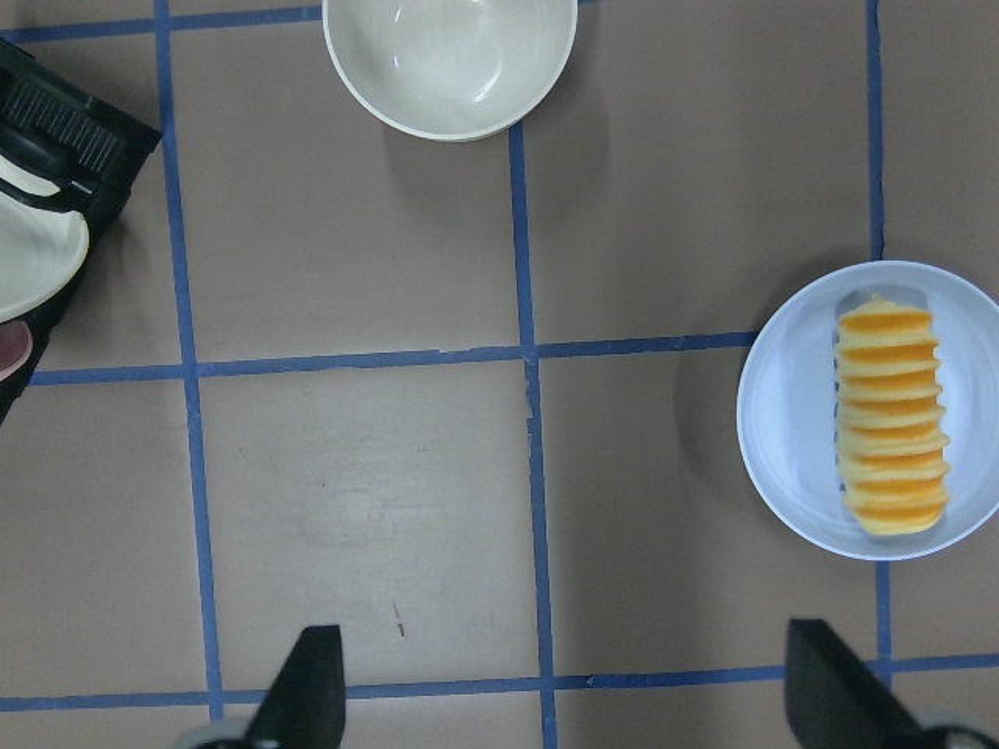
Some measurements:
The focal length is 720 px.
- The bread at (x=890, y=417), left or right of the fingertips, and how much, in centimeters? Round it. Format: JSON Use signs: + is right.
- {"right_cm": 23}
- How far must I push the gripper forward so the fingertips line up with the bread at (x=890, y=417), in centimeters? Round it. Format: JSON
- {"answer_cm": 30}
